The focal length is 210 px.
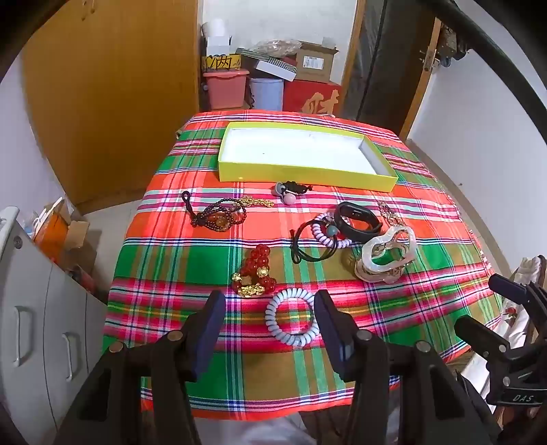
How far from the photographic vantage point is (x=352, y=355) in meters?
0.07

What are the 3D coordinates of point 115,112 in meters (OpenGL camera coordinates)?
(-0.598, 0.486, -0.527)

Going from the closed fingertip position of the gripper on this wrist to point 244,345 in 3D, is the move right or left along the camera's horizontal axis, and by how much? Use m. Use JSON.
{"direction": "left", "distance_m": 0.022}

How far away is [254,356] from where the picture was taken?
155 millimetres

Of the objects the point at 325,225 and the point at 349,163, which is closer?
the point at 325,225

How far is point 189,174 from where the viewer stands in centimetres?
28.8

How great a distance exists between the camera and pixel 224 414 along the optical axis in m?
0.12

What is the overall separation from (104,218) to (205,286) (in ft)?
3.45

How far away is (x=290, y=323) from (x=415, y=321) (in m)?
0.14

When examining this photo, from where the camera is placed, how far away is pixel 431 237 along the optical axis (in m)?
0.26

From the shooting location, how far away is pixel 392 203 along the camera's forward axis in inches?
11.47

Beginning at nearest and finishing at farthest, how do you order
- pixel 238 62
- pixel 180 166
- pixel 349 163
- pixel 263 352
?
pixel 263 352, pixel 180 166, pixel 349 163, pixel 238 62

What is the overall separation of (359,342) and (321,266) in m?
0.14

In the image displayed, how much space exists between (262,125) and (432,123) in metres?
1.98

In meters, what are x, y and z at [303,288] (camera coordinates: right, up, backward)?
(0.031, -0.048, -0.199)

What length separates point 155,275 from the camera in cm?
19.0

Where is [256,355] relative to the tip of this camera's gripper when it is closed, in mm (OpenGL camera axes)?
(-12, -63, -25)

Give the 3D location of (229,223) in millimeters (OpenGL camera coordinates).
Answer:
(-48, 18, -239)

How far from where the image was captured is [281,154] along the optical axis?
13.23 inches

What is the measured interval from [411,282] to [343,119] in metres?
0.48

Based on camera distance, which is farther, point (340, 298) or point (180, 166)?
point (180, 166)

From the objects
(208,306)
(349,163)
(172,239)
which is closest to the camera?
(208,306)

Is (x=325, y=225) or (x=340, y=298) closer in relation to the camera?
(x=340, y=298)

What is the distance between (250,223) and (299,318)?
12.0cm

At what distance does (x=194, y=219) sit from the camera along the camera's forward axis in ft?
0.75

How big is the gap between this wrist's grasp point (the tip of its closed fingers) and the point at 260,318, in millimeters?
60

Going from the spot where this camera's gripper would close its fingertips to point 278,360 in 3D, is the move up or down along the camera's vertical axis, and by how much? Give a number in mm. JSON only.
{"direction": "down", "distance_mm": 67}
